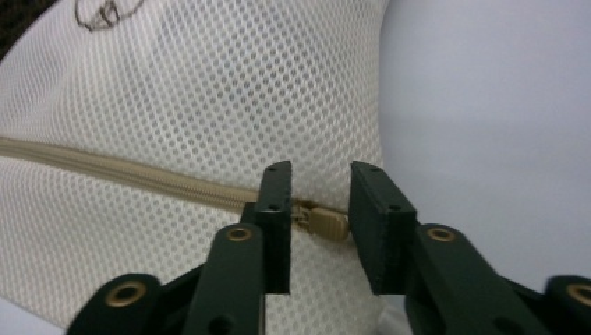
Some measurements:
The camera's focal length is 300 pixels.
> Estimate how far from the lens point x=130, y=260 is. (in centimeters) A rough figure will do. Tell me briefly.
Point x=130, y=260 appears at a camera distance of 13 centimeters.
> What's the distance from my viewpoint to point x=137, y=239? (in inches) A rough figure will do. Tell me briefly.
Seen from the camera, point x=137, y=239 lies at a depth of 5 inches.
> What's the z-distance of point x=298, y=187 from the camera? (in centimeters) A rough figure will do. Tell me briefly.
The estimated depth of point x=298, y=187 from the camera is 12 centimeters.
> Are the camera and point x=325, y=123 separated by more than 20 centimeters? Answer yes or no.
No
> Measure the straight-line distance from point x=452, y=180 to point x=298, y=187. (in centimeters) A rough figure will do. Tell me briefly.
Measured in 3D, the distance from point x=452, y=180 to point x=298, y=187 is 7 centimeters.
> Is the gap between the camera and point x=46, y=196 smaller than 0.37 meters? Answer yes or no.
Yes
